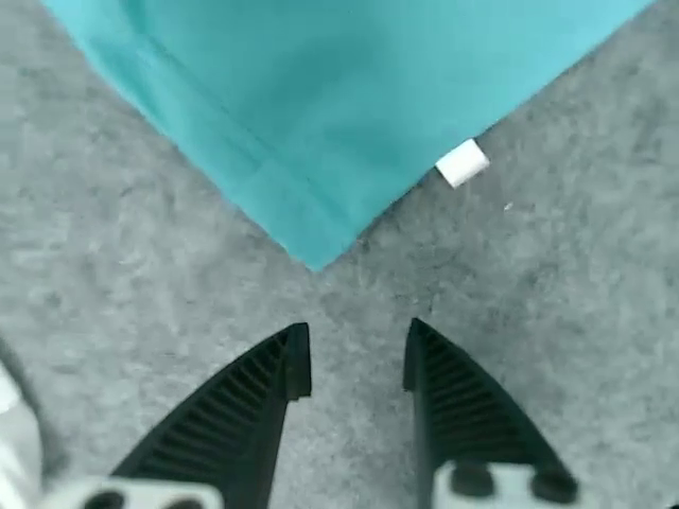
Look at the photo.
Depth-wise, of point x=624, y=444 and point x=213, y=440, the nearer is point x=213, y=440.
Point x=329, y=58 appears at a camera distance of 14.3 cm.
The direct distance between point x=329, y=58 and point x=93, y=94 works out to 7.6 cm.
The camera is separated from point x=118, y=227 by 16.6 cm.
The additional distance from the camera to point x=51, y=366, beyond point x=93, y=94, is 3.2 cm.
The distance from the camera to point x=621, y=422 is 19.0 cm.
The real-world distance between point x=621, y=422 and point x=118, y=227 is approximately 20.4 cm.
